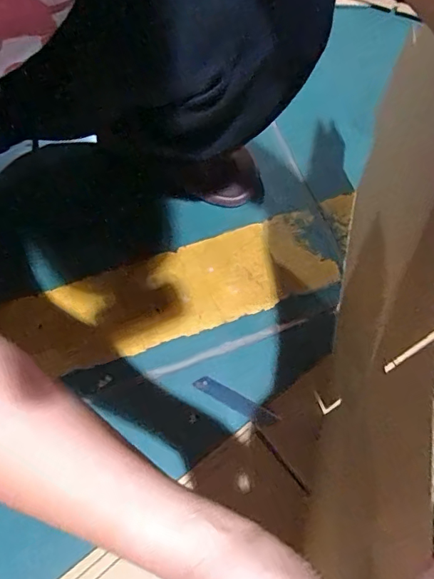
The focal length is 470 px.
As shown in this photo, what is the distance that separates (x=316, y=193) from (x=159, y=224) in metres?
0.21

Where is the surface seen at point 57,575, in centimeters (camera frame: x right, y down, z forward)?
(-15.8, 28.3, 48.2)

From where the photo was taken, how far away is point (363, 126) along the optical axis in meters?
0.67

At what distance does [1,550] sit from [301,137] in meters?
0.62

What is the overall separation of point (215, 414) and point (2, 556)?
25.4cm

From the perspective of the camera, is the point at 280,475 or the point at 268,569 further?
the point at 280,475

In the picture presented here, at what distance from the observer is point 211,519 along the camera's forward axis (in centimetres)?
24.1

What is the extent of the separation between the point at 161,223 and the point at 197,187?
6.8 cm

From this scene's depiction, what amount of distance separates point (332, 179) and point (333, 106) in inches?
5.13

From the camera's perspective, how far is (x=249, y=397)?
53.6 cm

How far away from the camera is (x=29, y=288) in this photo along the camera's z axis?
0.59m

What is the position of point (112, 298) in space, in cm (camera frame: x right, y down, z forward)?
(-12.8, 1.0, 58.6)

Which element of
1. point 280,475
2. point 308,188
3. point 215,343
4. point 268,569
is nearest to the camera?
point 268,569

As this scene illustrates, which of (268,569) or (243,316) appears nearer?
(268,569)

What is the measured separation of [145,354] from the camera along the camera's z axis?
0.56 meters

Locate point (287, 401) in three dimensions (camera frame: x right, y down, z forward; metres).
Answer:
(0.079, 0.124, 0.527)

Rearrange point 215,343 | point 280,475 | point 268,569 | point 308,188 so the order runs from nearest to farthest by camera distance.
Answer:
point 268,569 < point 280,475 < point 215,343 < point 308,188

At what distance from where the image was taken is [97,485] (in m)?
0.24

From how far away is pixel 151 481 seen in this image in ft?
0.80

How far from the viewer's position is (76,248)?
1.998 feet

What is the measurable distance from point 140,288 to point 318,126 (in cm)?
35.2

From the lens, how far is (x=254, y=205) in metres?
0.63

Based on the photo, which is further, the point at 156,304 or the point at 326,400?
the point at 156,304
